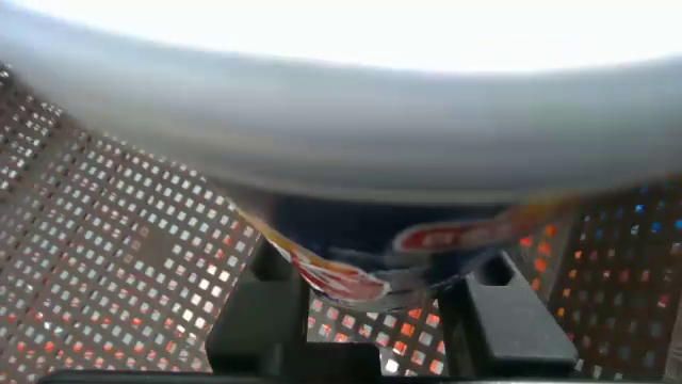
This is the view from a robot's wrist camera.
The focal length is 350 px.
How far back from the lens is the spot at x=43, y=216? approximately 27.1 centimetres
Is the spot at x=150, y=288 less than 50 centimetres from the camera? yes
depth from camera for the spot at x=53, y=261 approximately 25.6 centimetres
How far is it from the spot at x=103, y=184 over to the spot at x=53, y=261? approximately 6.7 centimetres
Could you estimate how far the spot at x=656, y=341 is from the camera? approximately 12.4 centimetres
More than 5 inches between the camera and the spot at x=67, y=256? yes
